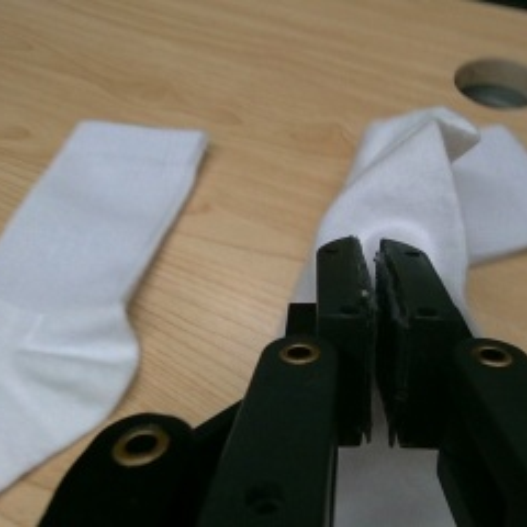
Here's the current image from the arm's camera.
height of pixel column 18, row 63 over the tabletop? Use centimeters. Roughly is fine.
Roughly 0 centimeters
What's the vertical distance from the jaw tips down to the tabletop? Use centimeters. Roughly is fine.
Roughly 6 centimeters
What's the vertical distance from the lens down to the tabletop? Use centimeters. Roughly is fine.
Roughly 16 centimeters
